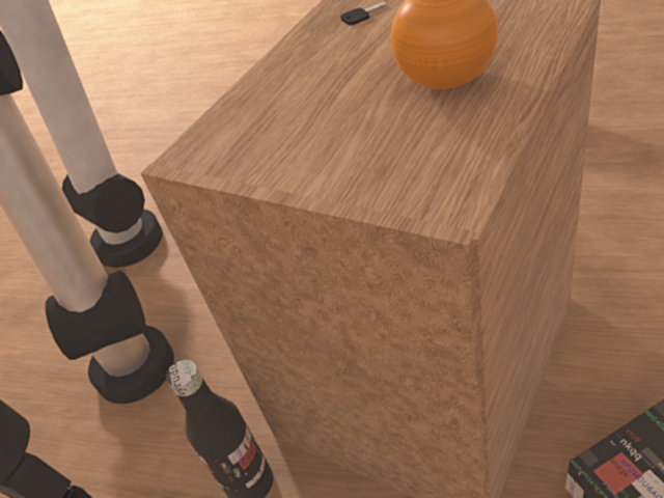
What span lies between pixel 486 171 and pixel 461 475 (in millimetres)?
330

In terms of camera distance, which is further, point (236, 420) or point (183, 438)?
point (183, 438)

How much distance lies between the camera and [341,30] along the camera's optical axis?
0.621 metres

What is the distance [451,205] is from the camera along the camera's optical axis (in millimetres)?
412

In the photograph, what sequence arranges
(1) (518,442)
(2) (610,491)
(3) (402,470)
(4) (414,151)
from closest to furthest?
1. (4) (414,151)
2. (2) (610,491)
3. (3) (402,470)
4. (1) (518,442)

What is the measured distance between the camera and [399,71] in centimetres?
54.5

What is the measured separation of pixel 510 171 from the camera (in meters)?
0.424

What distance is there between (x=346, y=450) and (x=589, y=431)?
0.922ft

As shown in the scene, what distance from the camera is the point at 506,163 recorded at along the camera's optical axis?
43.1 centimetres

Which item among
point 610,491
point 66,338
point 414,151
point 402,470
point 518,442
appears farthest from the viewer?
point 66,338

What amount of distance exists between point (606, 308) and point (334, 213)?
56.0 cm

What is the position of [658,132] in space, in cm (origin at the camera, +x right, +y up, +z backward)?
(55.1, 19.7, -107.3)

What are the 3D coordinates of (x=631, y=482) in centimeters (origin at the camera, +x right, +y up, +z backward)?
(29.0, -22.7, -61.6)

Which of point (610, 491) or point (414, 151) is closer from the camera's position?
point (414, 151)

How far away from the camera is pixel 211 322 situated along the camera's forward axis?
37.91 inches

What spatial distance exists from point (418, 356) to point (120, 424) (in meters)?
0.529

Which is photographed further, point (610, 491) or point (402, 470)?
point (402, 470)

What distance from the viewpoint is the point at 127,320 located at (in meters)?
0.803

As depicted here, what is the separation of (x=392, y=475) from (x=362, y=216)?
1.286ft

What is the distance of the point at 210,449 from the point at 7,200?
1.190 feet

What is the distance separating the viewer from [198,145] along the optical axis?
52.3 centimetres

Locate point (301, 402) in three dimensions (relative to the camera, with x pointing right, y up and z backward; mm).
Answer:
(-33, -164, -679)

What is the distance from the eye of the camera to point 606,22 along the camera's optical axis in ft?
4.452
